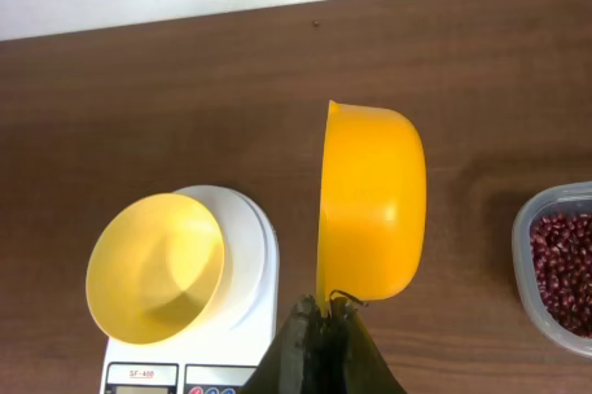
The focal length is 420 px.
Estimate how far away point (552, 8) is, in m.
0.467
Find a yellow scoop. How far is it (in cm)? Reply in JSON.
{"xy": [157, 259], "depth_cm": 38.0}
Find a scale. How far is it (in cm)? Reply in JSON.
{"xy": [197, 364], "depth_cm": 35.3}
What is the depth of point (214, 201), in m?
0.397
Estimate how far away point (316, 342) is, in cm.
7.7
